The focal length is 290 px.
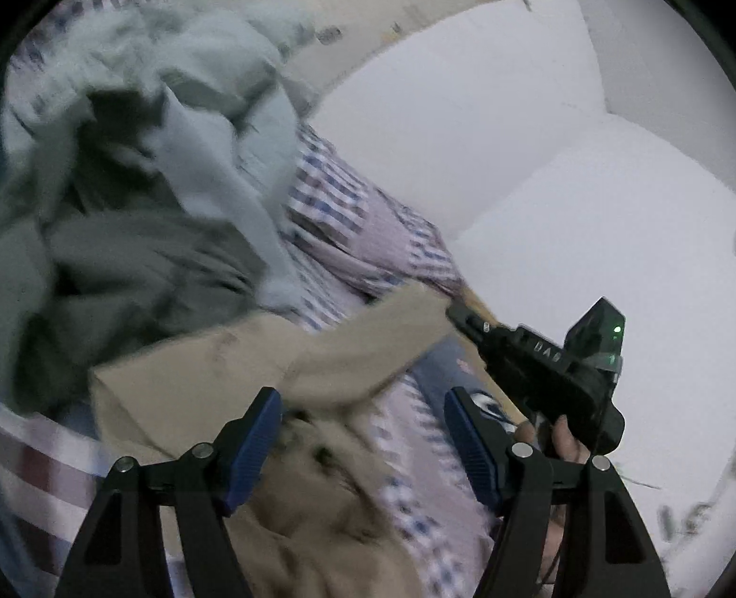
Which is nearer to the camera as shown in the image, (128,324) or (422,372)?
(128,324)

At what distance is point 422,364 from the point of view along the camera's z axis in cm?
94.7

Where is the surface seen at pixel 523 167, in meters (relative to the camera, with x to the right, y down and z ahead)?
(0.945, -0.810, 1.464)

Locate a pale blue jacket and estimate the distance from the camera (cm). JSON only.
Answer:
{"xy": [215, 168], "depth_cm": 26.3}

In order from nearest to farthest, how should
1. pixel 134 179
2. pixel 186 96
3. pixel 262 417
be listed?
pixel 262 417, pixel 134 179, pixel 186 96

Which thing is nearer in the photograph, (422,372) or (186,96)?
(186,96)

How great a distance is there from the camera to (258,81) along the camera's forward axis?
320 mm

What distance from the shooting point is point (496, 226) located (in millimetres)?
1501

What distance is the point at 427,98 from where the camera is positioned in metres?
1.047

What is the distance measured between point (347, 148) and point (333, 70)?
0.347 meters

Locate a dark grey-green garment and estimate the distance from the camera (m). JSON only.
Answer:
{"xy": [130, 272], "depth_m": 0.135}

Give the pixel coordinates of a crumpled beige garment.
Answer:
(201,381)

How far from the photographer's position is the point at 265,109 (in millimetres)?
356

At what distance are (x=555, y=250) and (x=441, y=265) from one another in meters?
0.689

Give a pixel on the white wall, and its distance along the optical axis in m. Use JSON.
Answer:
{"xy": [556, 177], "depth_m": 1.399}

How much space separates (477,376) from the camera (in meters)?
0.980

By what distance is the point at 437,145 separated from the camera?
1214 millimetres

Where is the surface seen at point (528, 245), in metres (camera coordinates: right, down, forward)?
(0.829, -0.285, 1.336)

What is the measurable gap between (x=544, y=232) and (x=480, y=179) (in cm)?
44.3

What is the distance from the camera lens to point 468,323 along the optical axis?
224 millimetres

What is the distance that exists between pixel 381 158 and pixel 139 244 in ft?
3.880
